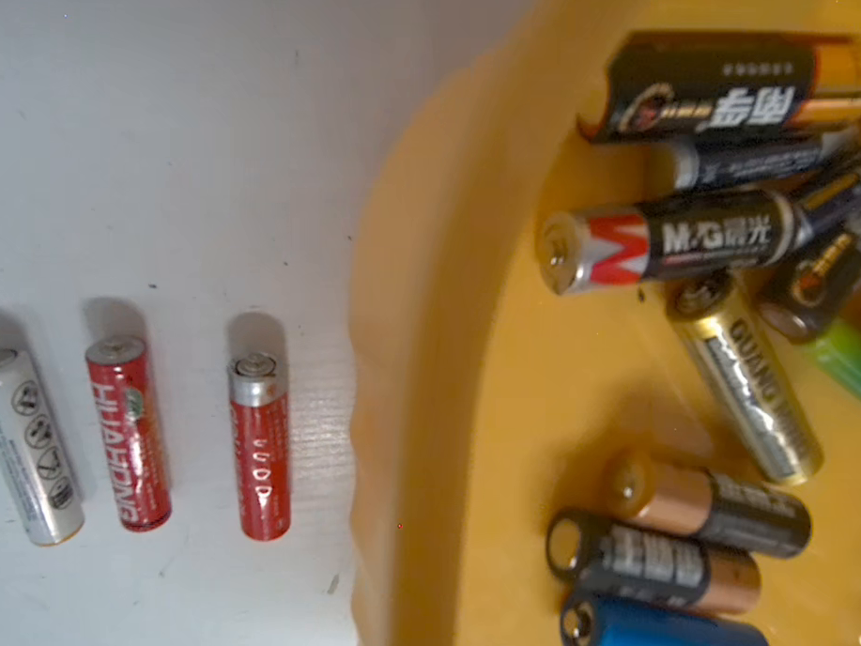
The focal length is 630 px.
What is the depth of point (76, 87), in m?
0.12
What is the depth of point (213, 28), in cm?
12.2
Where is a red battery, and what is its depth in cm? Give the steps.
Pixel: (119, 364)
Opposite edges: (113, 336), (151, 528)
Size in the image = sqrt((151 - 113)**2 + (528 - 336)**2) = 196 px
True size ~ 4.8 cm
Depth = focal length * true size / size in the image = 630 * 4.8 / 196 = 15.4 cm
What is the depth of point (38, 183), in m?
0.13
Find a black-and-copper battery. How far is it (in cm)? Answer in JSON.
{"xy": [720, 330], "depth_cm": 13.8}
